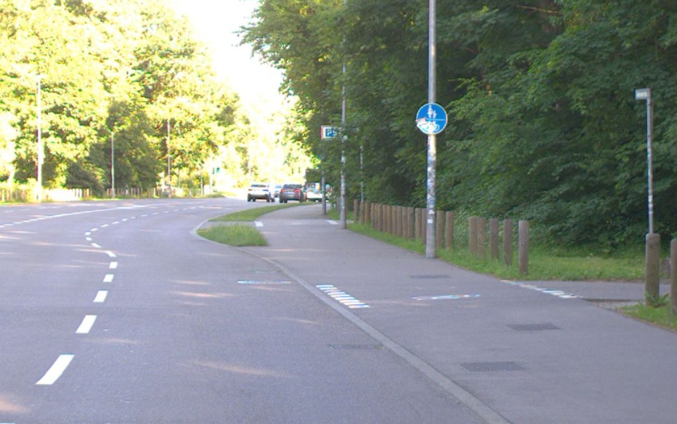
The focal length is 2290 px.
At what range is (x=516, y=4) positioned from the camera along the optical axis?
49816 millimetres

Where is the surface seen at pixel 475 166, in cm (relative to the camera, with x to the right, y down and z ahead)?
(326, -109, 5457)

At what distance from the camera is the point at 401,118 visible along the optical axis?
2741 inches

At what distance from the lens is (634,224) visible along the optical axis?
4373 cm

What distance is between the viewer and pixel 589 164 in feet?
146

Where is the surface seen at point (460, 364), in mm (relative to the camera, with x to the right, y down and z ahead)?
(1064, 1325, 20047)

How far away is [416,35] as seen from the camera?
2343 inches

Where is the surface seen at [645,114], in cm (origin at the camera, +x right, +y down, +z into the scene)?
(565, -179, 4221)

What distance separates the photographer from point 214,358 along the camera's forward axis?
20690 mm

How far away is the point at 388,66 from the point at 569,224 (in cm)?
1747

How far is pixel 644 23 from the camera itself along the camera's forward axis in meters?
42.7

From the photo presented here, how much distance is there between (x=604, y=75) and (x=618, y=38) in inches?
30.2

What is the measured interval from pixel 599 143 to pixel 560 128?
1841 mm

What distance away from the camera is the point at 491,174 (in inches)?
2185

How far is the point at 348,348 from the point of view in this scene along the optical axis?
878 inches

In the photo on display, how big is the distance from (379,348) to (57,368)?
13.7 feet
